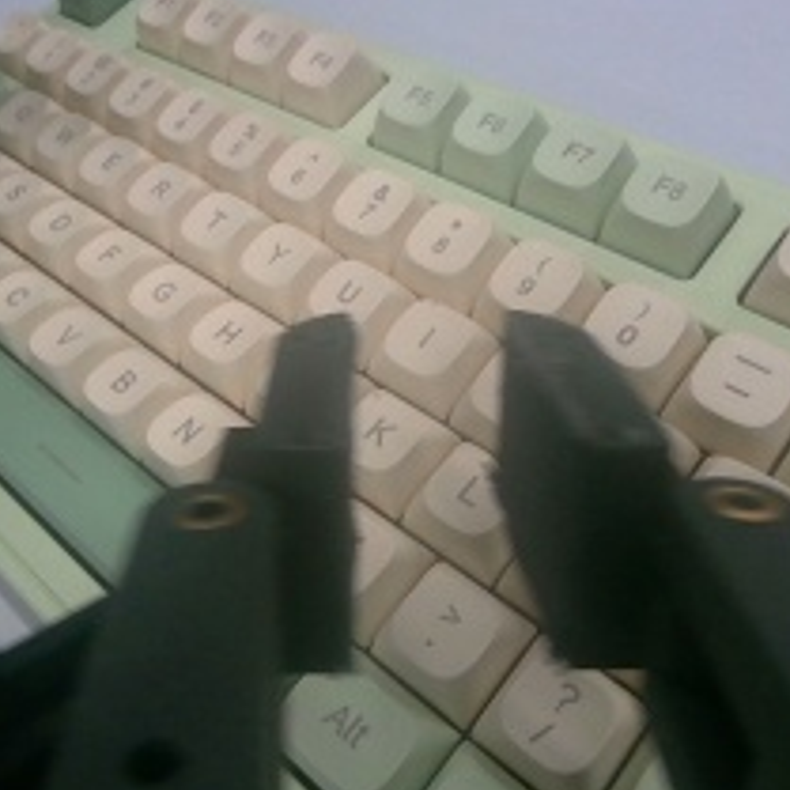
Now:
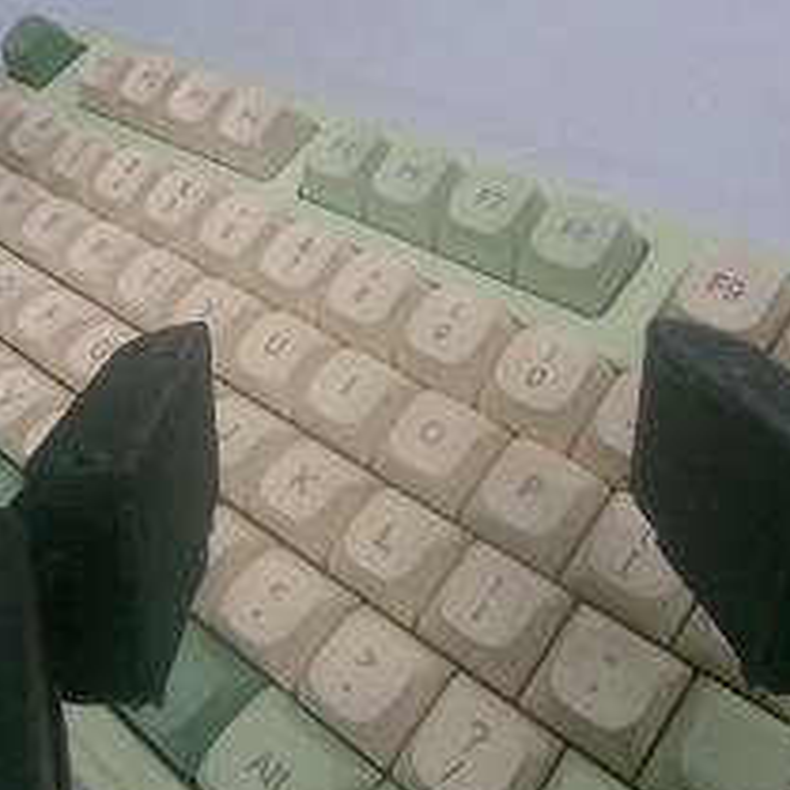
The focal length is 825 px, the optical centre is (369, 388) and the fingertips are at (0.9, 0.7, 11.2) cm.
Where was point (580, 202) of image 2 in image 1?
[672, 159]
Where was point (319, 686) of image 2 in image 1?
[400, 640]
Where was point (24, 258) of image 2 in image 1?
[79, 198]
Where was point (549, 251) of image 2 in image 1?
[642, 208]
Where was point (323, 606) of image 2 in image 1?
[400, 560]
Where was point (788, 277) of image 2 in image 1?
out of view
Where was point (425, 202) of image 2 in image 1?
[508, 154]
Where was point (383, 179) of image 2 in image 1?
[464, 129]
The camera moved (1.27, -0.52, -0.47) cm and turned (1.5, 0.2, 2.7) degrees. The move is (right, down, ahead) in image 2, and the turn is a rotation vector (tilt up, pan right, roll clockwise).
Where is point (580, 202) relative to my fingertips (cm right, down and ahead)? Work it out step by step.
In image 1: (672, 159)
Lens distortion: small
With the camera's turn undone = (672, 159) rotated by (-1.5, -0.2, -2.7) degrees = (656, 169)
Disparity in x = 656 − 580 = 76 px
Pixels from centre = 656 − 369 = 287 px
Depth = (focal length × move right − pixels from centre × move ahead) / disparity = (825 × 1.27 − 287 × (-0.47)) / 76 = (1047.75 − (-134.89)) / 76 = 1182.64 / 76 = 15.6 cm
Right of the camera = (x − centre x) × depth / focal length = (580 − 369) × 15.6 / 825 = 4.0 cm
Down from the camera = (y − centre y) × depth / focal length = (202 − 388) × 15.6 / 825 = -3.5 cm
Offset = (right, down, depth) − fingertips = (4.0, -3.5, 15.6) − (0.9, 0.7, 11.2) = (3.1, -4.2, 4.4) cm
Between the fingers? no
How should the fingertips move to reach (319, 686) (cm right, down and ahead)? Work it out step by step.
In image 1: (400, 640)
Lens distortion: small
With the camera's turn undone = (400, 640) rotated by (-1.5, -0.2, -2.7) degrees = (410, 662)
Disparity in x = 410 − 319 = 91 px
Pixels from centre = 410 − 369 = 41 px
Depth = (focal length × move right − pixels from centre × move ahead) / disparity = (825 × 1.27 − 41 × (-0.47)) / 91 = (1047.75 − (-19.27)) / 91 = 1067.02 / 91 = 11.7 cm
Right of the camera = (x − centre x) × depth / focal length = (319 − 369) × 11.7 / 825 = -0.7 cm
Down from the camera = (y − centre y) × depth / focal length = (686 − 388) × 11.7 / 825 = 4.2 cm
Offset = (right, down, depth) − fingertips = (-0.7, 4.2, 11.7) − (0.9, 0.7, 11.2) = (-1.6, 3.5, 0.5) cm
Between the fingers? no
